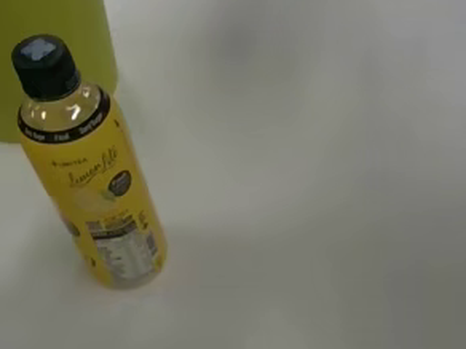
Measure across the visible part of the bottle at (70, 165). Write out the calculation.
Real span ~ 5.8 cm
Edges: (38, 177), (130, 144)
Span in the image = sqrt((130 - 38)**2 + (177 - 144)**2) = 98 px
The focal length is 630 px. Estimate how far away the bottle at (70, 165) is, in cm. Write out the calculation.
Distance from the camera = focal length * real span / span in the image = 630 * 5.8 / 98 = 37.3 cm
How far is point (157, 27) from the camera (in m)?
0.668
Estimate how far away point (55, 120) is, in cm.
35.5
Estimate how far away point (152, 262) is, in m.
0.481
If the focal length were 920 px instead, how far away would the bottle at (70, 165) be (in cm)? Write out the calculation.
Distance from the camera = focal length * real span / span in the image = 920 * 5.8 / 98 = 54.4 cm
